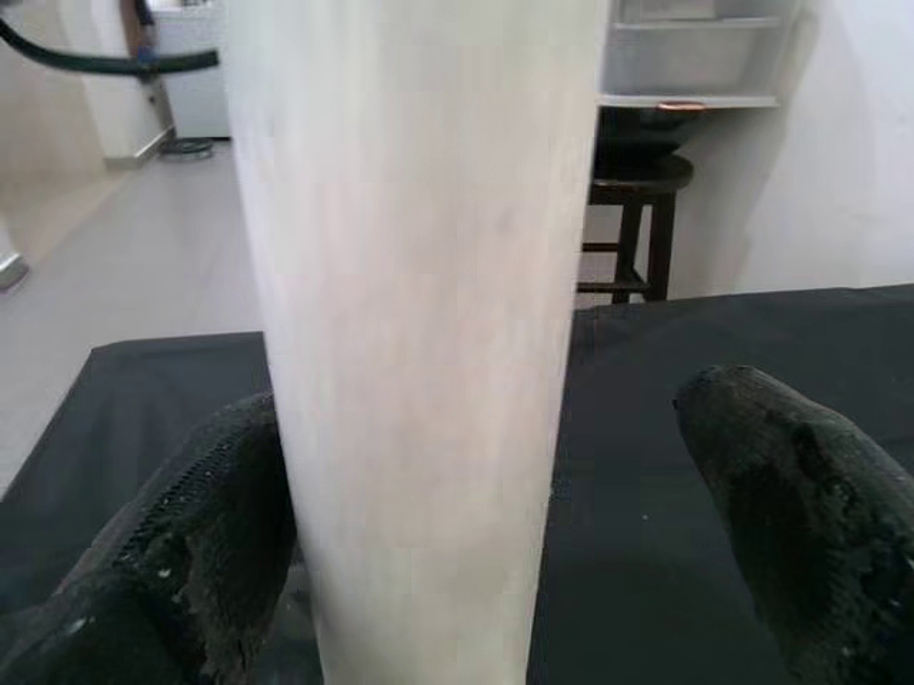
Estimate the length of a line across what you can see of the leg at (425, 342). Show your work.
Real size ≈ 3.3 cm
Endpoints: (266, 342), (569, 342)
Size in the image = 569 − 266 = 303 px
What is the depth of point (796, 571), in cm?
6.6
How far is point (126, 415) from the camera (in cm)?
34.2
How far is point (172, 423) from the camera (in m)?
0.34
